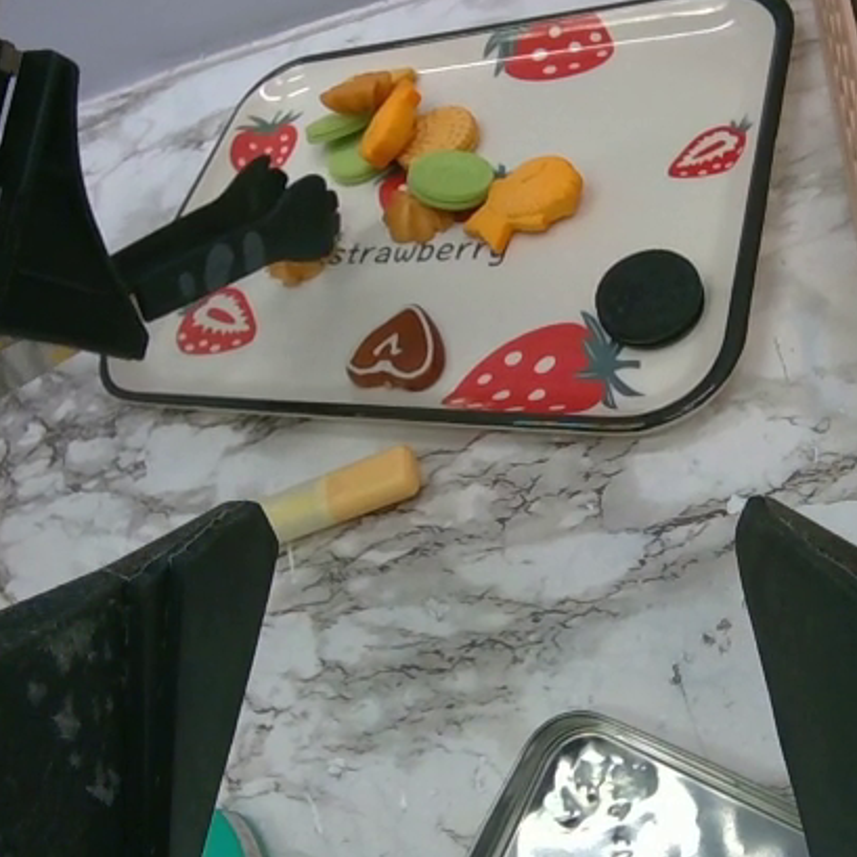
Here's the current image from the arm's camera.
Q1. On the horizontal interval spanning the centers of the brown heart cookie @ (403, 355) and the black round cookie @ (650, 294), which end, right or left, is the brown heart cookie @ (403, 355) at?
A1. left

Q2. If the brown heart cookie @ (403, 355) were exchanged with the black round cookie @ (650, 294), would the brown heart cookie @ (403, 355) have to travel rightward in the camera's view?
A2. yes

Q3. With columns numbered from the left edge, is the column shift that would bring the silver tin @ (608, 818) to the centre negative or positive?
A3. negative

